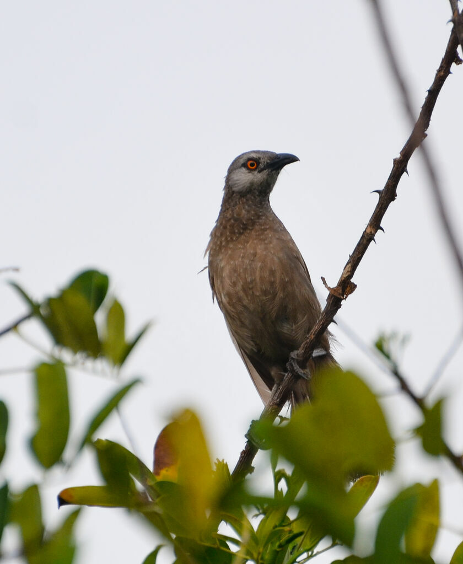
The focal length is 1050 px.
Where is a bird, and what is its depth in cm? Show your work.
Pixel: (263, 277)
Endpoints: (241, 155), (292, 408)
Apparent size = √((292 - 241)² + (408 - 155)²) = 258 px
Actual size ≈ 16.5 cm
Distance = focal length × actual size / apparent size = 1050 × 16.5 / 258 = 67.2 cm
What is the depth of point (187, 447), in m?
0.32
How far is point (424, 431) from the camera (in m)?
0.30
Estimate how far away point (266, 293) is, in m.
0.66
